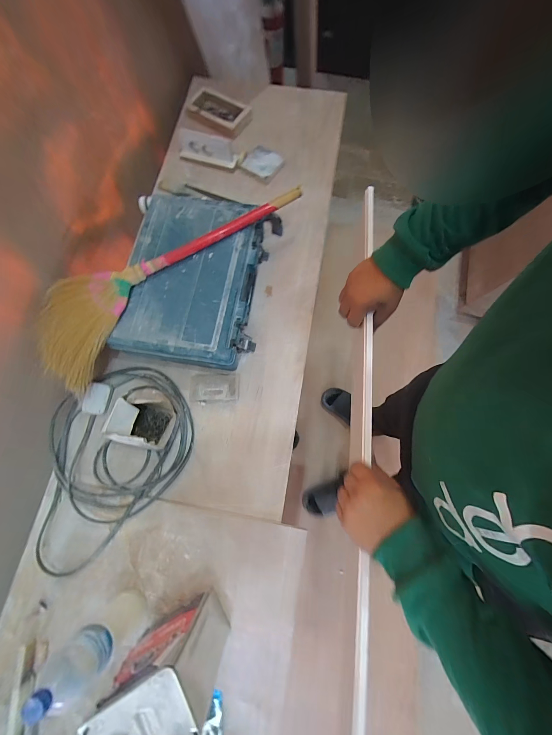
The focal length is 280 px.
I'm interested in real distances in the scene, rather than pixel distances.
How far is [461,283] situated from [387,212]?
50.9 centimetres

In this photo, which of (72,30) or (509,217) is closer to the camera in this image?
(509,217)

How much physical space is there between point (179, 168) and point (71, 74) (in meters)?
0.31

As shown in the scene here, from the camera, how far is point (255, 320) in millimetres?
819

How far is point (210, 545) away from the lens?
0.65m

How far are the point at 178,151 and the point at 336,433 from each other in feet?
4.01

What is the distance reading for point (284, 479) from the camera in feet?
2.29

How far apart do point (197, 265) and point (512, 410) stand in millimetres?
719

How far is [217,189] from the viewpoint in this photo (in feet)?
3.07

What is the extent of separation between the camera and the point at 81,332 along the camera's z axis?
0.70 m

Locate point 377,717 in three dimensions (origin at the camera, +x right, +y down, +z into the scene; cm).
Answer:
(36.0, 124.0, 98.4)

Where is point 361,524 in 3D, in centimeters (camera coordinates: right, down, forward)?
(10.4, 19.0, 33.6)

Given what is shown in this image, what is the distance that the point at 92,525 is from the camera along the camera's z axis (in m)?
0.66

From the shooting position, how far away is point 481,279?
1.05 m

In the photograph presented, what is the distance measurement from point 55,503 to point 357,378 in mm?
1080

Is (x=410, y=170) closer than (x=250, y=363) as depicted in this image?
No

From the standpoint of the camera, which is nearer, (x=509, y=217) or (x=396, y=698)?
(x=509, y=217)

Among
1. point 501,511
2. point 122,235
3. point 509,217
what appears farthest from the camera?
point 122,235

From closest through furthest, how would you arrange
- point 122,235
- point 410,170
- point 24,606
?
1. point 24,606
2. point 122,235
3. point 410,170

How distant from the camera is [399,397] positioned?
2.478 feet

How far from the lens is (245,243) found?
0.73 metres

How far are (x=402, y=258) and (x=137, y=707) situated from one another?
0.75 metres

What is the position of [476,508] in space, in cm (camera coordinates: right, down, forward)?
(18.0, 12.7, 25.0)
